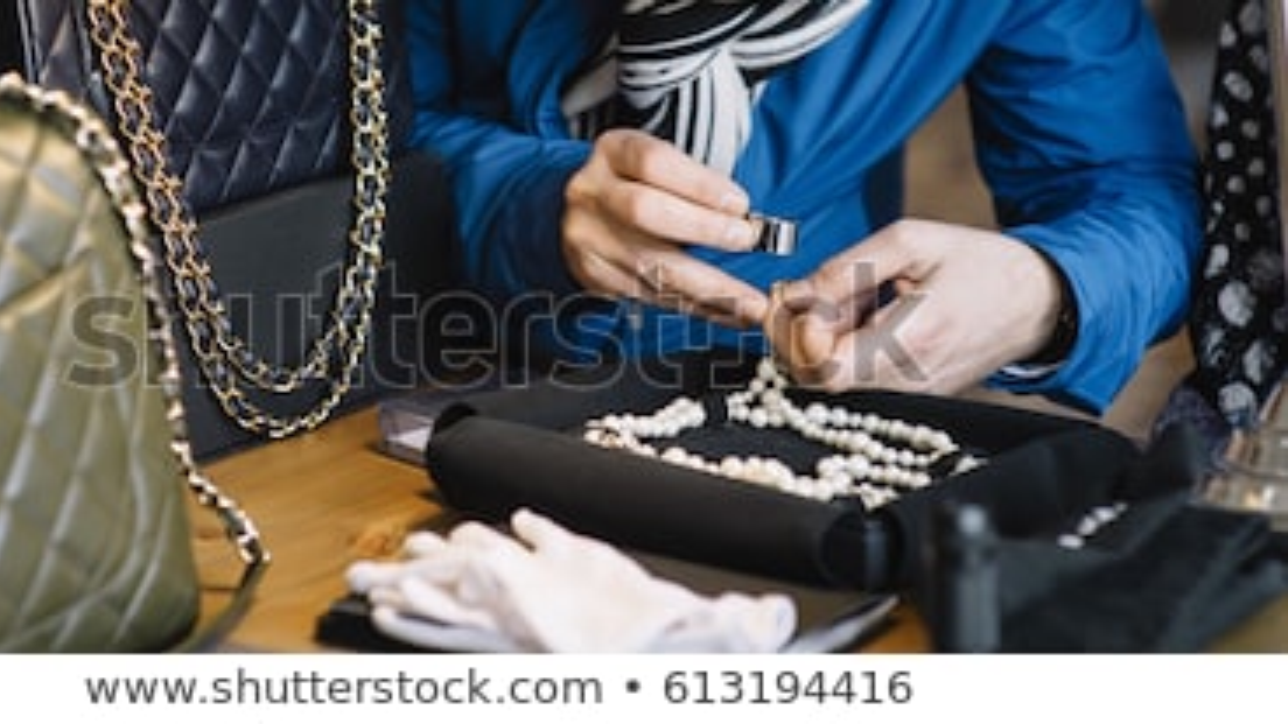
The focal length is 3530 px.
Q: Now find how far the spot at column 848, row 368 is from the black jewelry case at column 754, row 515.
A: The distance is about 0.8 ft.
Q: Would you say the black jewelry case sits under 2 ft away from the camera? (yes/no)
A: no
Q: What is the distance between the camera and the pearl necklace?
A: I'd say 5.9 ft.
